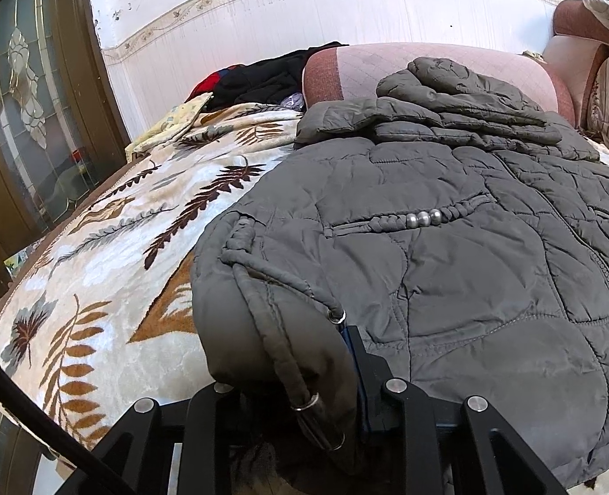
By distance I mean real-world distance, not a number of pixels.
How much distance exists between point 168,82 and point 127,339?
3.827ft

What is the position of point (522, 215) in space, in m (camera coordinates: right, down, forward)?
(0.156, -0.026, 0.147)

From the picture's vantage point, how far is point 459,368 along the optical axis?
0.09 meters

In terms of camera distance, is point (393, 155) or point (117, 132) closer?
point (393, 155)

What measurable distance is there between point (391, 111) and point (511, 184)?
0.18 meters

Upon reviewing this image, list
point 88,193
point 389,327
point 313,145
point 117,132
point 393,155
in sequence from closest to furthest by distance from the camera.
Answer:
point 389,327 < point 393,155 < point 313,145 < point 88,193 < point 117,132

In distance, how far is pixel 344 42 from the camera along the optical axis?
734 mm

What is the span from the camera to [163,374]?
13.6 centimetres

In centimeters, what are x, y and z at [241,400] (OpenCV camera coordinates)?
(-2.0, 4.8, 7.4)

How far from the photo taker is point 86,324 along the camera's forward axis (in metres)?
0.18

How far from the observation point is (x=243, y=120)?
609 mm

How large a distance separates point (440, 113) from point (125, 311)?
40.7 centimetres

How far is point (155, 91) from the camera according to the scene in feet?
3.04

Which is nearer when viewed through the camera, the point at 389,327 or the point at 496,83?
the point at 389,327

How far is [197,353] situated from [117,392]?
7.0cm

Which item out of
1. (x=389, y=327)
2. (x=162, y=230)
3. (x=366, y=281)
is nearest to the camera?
(x=389, y=327)

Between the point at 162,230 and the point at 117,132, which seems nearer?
the point at 162,230

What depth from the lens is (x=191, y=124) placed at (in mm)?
718

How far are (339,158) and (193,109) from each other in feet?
2.23

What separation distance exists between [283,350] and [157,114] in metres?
1.31

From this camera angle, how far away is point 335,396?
71 millimetres

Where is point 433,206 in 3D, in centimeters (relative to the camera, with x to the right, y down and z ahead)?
(9.4, -3.2, 18.2)

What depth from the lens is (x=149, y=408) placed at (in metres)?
0.06
